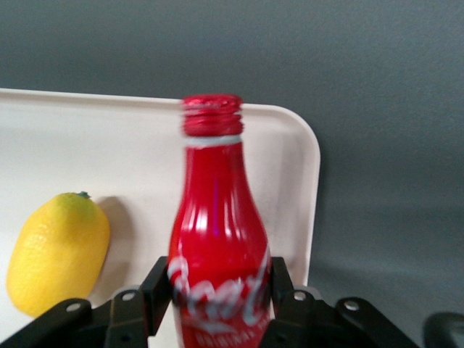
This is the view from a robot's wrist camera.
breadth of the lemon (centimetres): 5.3
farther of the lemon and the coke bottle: lemon
